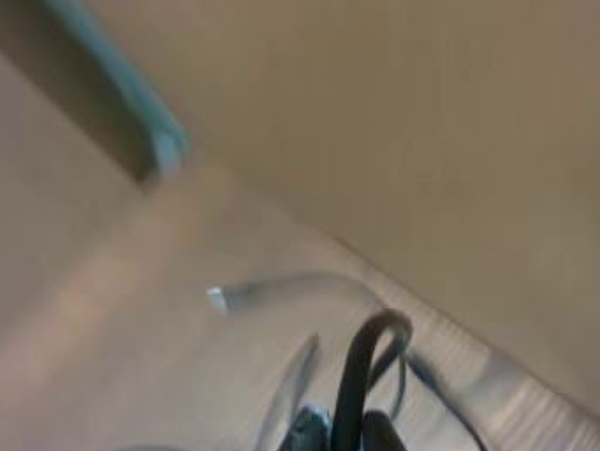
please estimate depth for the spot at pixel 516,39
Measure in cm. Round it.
15 cm
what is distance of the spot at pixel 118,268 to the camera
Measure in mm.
555 mm
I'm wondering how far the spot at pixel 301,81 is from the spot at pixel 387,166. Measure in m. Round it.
0.06 m
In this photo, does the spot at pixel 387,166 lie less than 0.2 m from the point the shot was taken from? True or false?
False
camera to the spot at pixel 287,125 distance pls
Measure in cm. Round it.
35 cm
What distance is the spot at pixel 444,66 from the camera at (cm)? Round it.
18 cm
